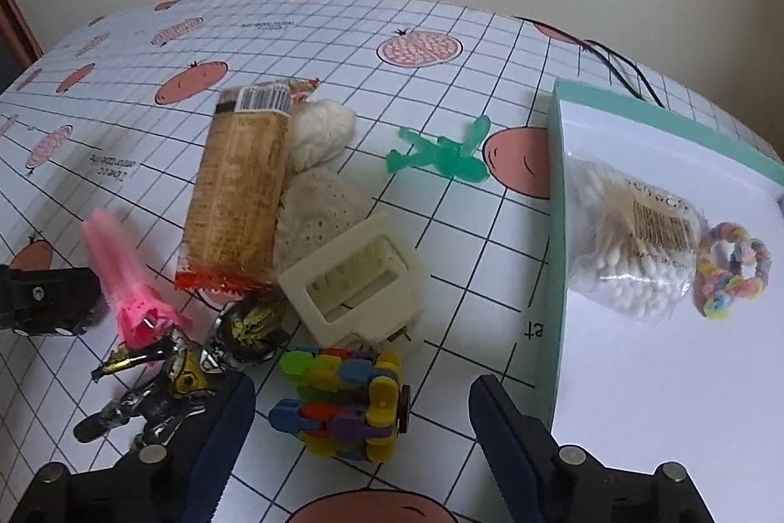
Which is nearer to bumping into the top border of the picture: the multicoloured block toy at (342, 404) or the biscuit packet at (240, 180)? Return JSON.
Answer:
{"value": "the biscuit packet"}
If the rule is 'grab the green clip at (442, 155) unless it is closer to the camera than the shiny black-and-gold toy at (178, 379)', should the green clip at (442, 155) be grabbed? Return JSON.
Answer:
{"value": "yes"}
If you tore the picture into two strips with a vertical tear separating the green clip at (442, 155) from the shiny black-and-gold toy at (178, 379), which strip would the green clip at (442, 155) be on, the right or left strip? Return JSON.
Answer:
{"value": "right"}
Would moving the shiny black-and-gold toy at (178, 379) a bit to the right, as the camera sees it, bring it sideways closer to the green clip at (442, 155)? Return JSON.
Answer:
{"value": "yes"}
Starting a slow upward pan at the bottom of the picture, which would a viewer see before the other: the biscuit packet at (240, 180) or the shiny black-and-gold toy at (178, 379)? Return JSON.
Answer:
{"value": "the shiny black-and-gold toy"}
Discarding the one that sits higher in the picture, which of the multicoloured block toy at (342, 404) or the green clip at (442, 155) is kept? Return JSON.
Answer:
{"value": "the multicoloured block toy"}
